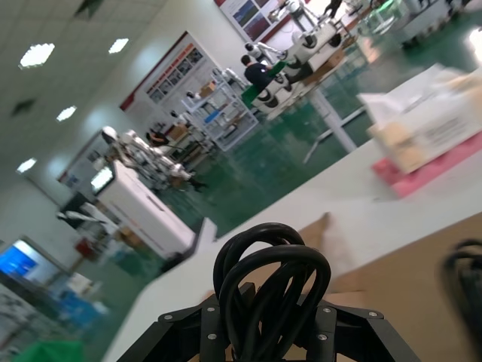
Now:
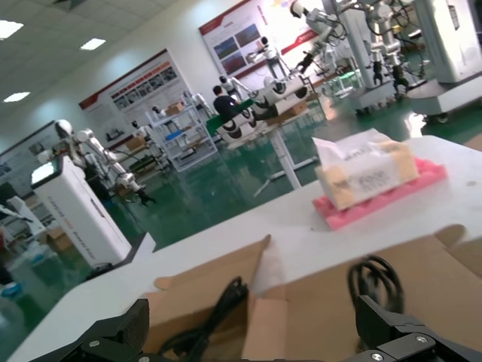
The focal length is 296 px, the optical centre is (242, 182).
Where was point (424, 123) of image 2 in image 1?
out of view
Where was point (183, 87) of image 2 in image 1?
[211, 66]
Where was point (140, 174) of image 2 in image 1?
[188, 161]
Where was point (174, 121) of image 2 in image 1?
[210, 102]
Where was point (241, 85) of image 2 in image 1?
[269, 48]
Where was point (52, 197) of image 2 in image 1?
[113, 201]
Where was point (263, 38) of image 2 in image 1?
out of view
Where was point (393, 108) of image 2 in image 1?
[448, 29]
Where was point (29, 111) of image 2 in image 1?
[80, 124]
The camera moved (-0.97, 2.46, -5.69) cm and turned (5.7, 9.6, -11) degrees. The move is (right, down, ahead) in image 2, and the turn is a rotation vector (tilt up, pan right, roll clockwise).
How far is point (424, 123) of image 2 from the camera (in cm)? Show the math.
Same point in image 1: out of view, so can't triangulate
Estimated depth ≈ 227.7 cm
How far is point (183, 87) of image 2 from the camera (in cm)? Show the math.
Same point in image 1: (211, 66)
Lens distortion: small
Without the rotation = (211, 66) rotated by (-5.7, -9.6, 11) degrees = (182, 88)
Shift in x = 182 − 183 = -1 px, too small to triangulate
Estimated depth ≈ 686.5 cm
